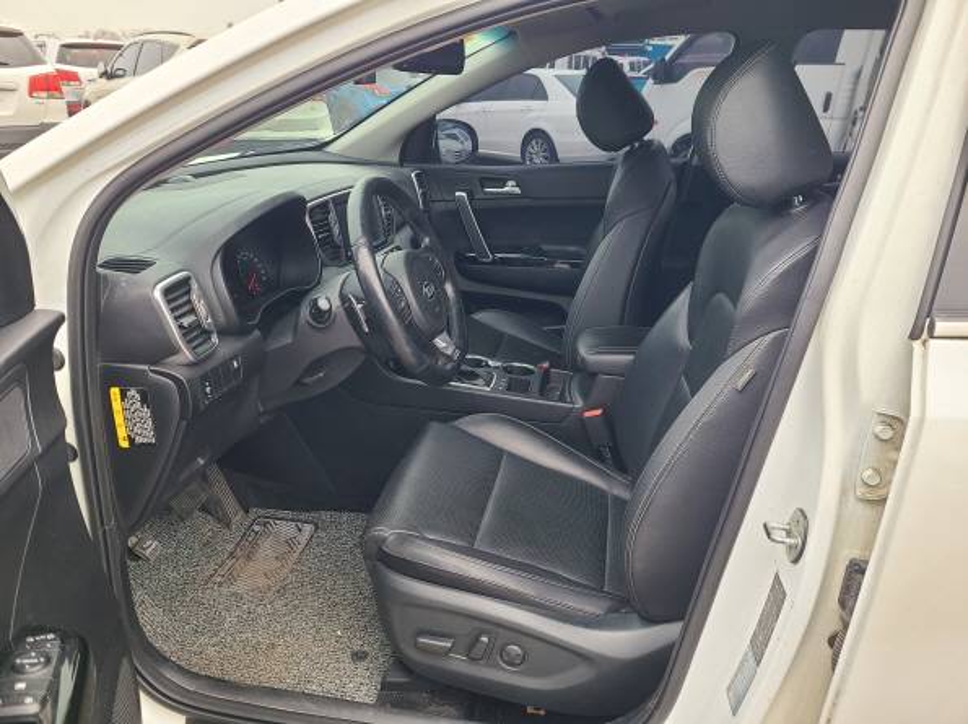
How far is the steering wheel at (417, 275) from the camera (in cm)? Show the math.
Opposite edges: (374, 175), (440, 384)
True size ~ 37.9 cm
Apparent size = sqrt((440 - 374)**2 + (384 - 175)**2) = 219 px
Focal length ~ 730 px
Depth = focal length * true size / apparent size = 730 * 37.9 / 219 = 126.3 cm
